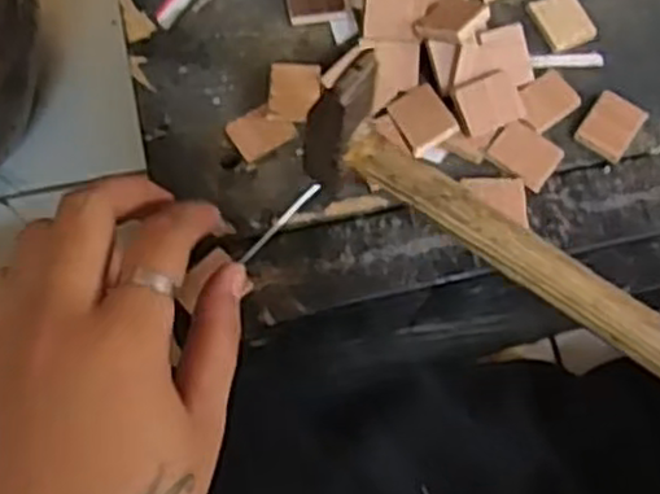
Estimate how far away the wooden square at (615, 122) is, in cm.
34.9
